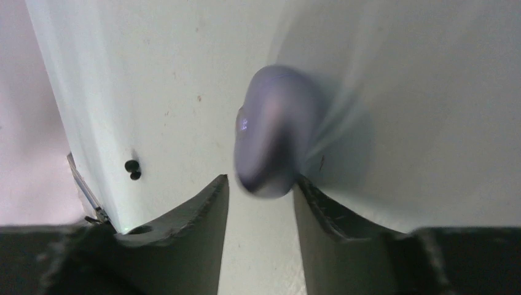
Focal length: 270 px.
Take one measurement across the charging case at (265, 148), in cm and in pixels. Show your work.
Actual size ≈ 6.5 cm
Edges: (246, 191), (300, 71)
Apparent size = √((300 - 246)² + (191 - 71)²) = 132 px
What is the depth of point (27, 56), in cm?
55.9
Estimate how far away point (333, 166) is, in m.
0.13
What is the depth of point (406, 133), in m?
0.10
